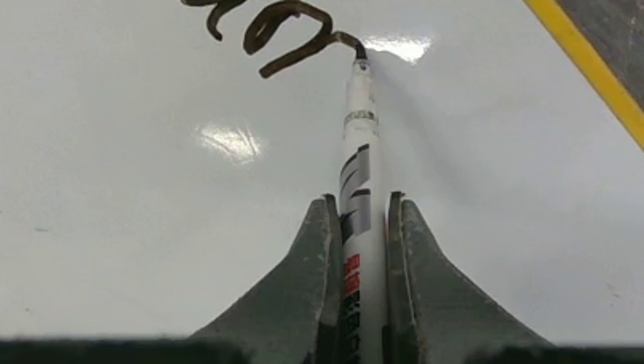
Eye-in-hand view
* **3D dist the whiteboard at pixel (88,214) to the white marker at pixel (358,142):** 121 mm
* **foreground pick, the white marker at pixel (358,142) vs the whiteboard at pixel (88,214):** the white marker
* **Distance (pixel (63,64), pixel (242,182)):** 67 mm
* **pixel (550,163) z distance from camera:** 185 mm
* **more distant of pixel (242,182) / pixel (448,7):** pixel (242,182)
